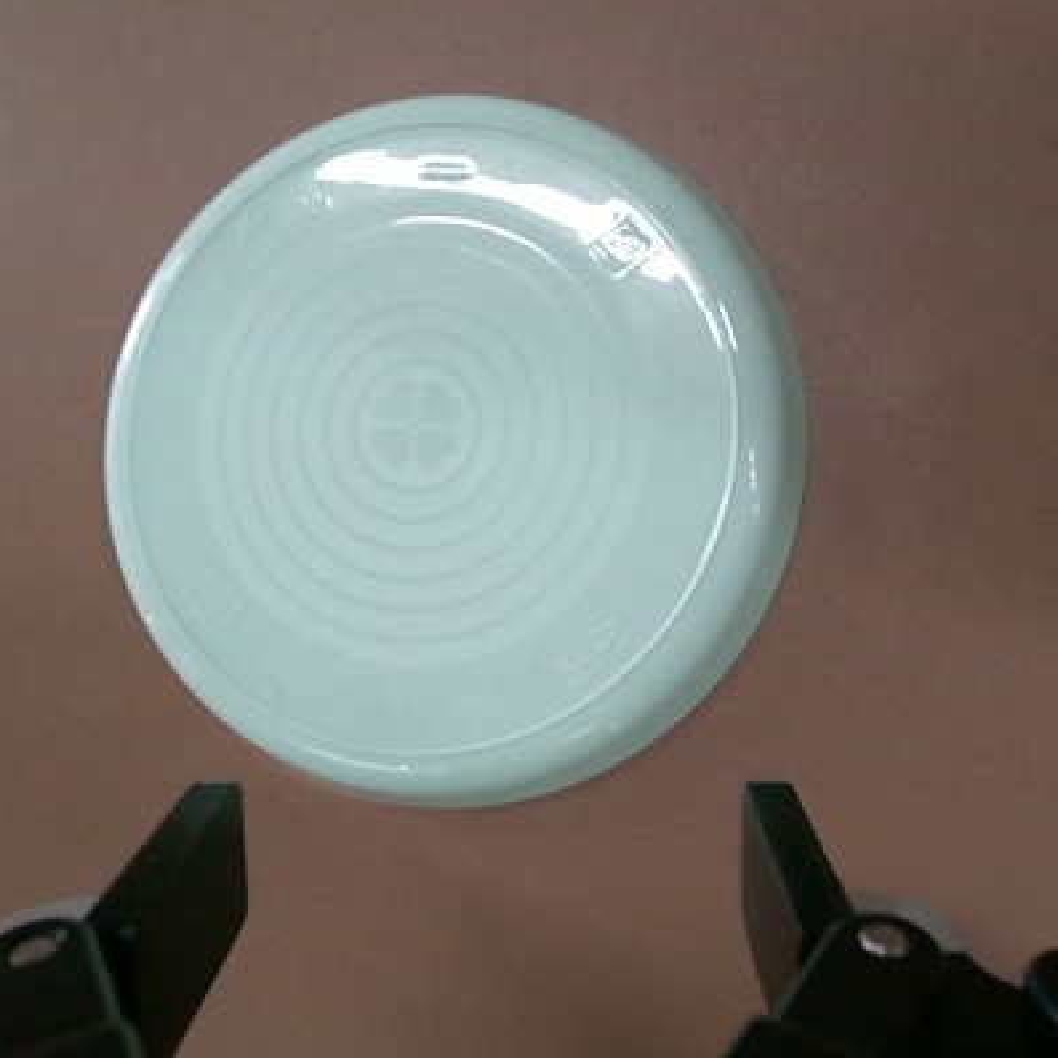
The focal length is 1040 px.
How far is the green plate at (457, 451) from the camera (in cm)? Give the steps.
Actual size ≈ 17.0 cm
Opposite edges: (258, 746), (650, 159)
Apparent size = sqrt((650 - 258)^2 + (746 - 159)^2) = 706 px
Depth = focal length * actual size / apparent size = 1040 * 17.0 / 706 = 25.0 cm
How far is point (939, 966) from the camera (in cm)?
10.6
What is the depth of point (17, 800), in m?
0.27
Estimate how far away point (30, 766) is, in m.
0.27
